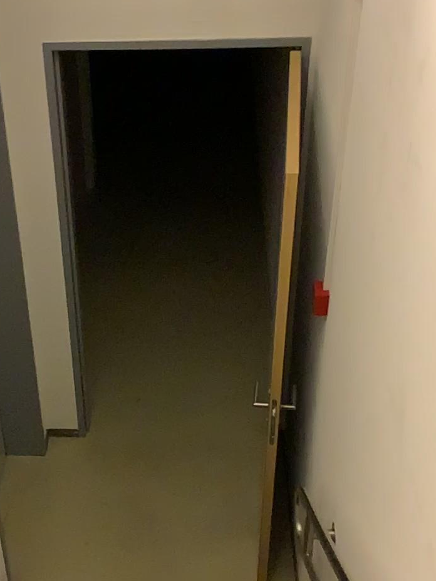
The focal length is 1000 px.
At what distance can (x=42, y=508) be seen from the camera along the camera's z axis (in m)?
4.56

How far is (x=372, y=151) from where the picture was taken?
253 cm

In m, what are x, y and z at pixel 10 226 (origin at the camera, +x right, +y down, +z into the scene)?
(-0.88, -0.27, 4.18)

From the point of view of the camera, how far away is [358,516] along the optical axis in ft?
9.02

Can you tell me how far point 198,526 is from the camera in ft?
14.7

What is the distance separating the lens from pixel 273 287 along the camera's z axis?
3.65 m

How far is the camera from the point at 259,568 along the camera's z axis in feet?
14.1

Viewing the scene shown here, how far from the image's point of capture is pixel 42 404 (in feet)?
15.2

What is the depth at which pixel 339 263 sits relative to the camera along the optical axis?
122 inches

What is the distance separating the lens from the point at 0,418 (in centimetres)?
461

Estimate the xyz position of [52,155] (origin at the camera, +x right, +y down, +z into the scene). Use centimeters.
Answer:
(-67, -55, 405)
